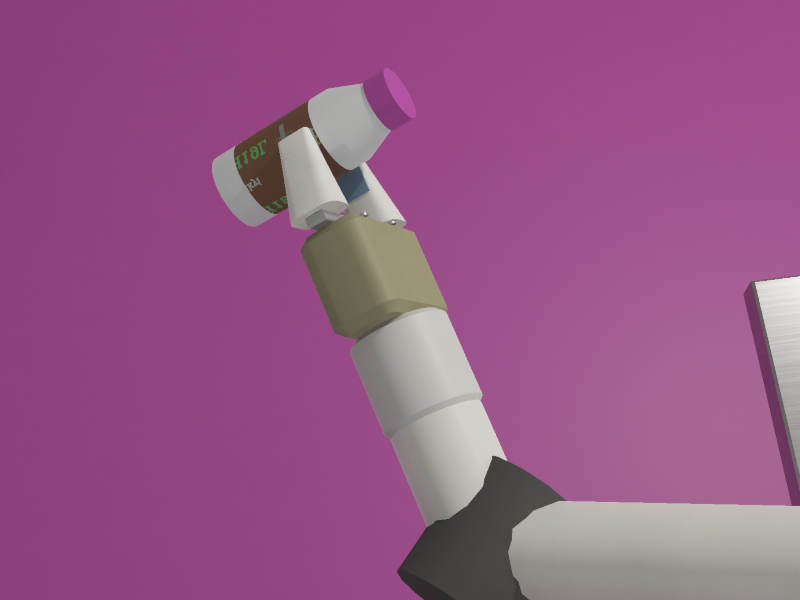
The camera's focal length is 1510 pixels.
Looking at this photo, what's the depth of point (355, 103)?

about 78 centimetres

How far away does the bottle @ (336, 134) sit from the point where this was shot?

about 78 centimetres

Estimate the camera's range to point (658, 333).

about 180 centimetres

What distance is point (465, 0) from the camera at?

about 196 centimetres

